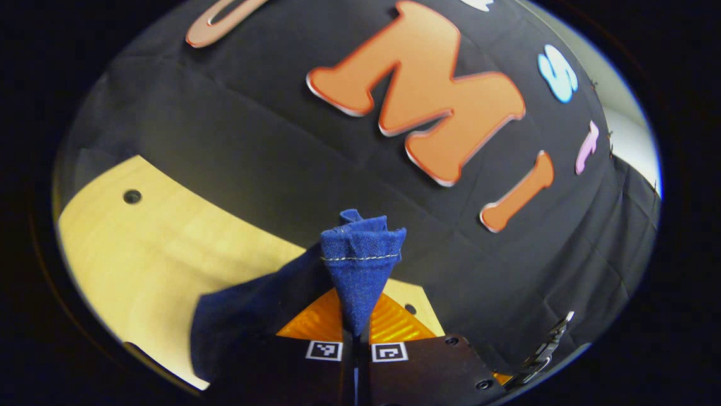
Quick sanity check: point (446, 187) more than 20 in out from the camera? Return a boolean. False
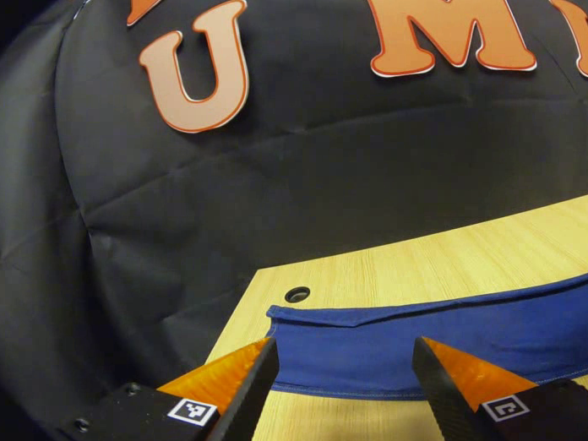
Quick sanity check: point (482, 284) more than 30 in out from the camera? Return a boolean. False
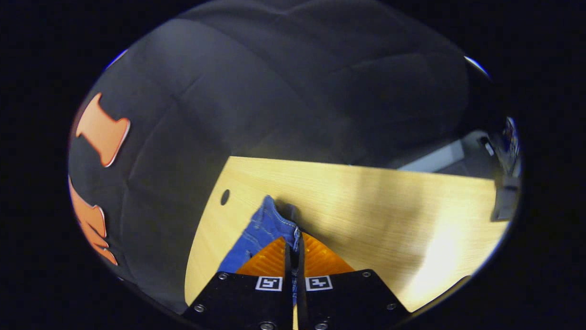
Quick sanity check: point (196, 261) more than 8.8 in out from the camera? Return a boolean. True
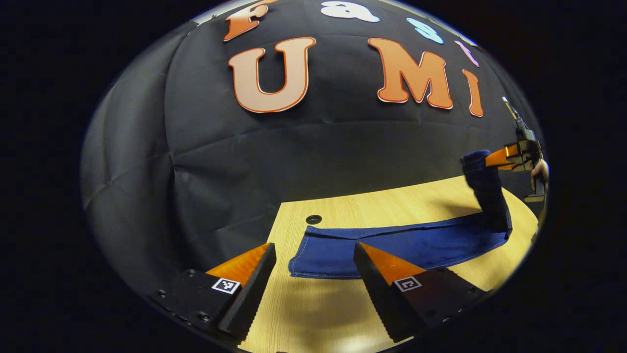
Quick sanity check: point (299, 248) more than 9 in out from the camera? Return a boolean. True
